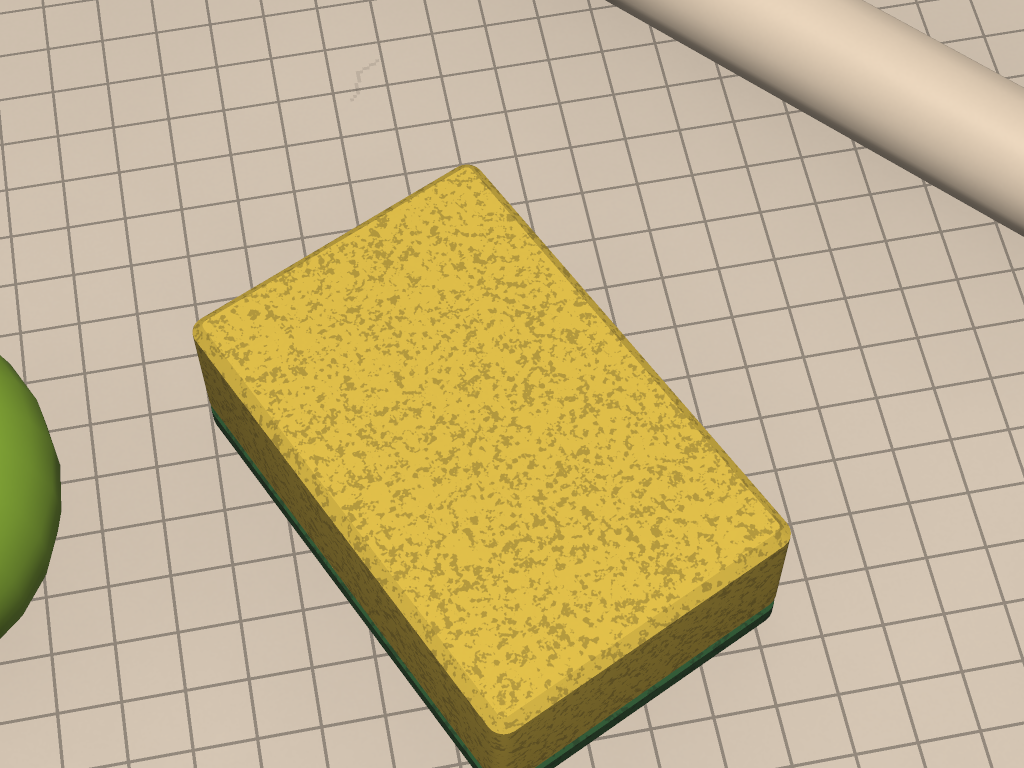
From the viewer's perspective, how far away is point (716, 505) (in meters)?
0.37

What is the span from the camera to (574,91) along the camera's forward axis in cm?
45.0

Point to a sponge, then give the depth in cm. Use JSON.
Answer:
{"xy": [491, 473], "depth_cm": 36.9}

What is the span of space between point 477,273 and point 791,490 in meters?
0.07

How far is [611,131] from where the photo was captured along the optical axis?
0.45m

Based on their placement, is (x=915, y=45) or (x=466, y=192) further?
(x=915, y=45)

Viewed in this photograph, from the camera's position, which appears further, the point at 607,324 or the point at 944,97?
the point at 944,97

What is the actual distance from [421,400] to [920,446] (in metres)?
0.10

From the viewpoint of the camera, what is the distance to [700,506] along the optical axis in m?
0.37

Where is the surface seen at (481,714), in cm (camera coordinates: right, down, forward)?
(-0.5, 5.2, 35.0)

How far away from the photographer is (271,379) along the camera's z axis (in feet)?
1.24

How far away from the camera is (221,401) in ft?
1.29

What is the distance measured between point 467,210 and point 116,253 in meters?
0.08

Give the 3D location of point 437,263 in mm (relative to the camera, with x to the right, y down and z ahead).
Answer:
(-13, -21, 390)

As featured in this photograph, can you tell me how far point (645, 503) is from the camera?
0.37 meters

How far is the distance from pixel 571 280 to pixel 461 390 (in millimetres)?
30

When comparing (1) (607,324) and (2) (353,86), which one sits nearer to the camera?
(1) (607,324)

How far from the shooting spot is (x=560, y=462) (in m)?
0.37
